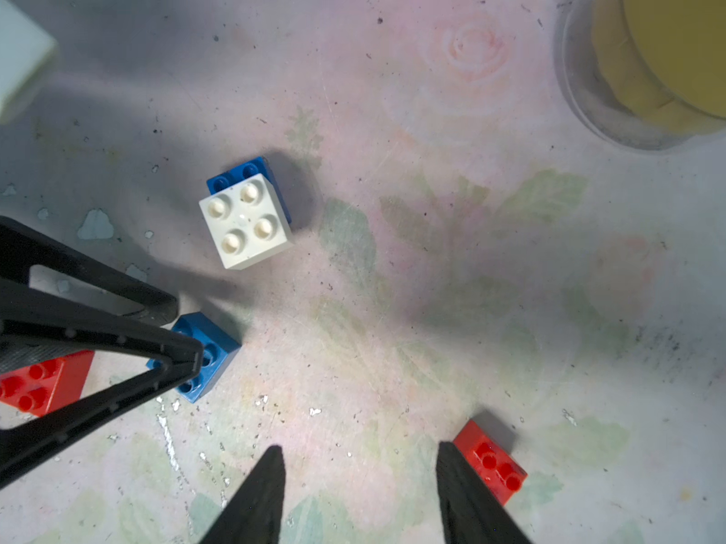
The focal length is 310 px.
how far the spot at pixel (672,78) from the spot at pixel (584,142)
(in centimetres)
5.0
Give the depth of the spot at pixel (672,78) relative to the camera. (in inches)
5.5
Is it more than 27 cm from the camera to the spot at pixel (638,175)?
No.
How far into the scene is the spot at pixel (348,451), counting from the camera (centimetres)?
17.9
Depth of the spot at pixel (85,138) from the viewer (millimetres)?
178
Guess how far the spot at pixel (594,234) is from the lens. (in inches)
7.4
